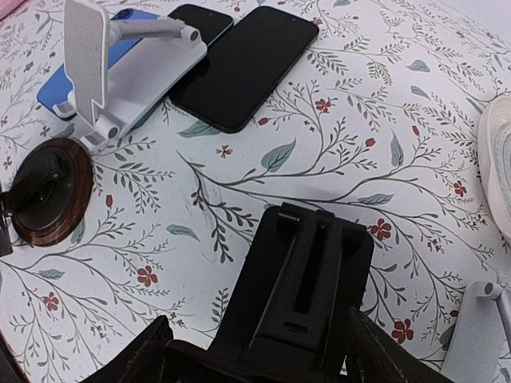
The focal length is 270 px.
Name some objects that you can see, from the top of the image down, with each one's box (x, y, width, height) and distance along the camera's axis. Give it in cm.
- white phone stand: [54, 0, 153, 152], 18.7 cm
- black smartphone: [168, 4, 66, 44], 22.3 cm
- black smartphone: [168, 6, 151, 127], 20.6 cm
- round brown wooden stand: [12, 138, 81, 109], 16.4 cm

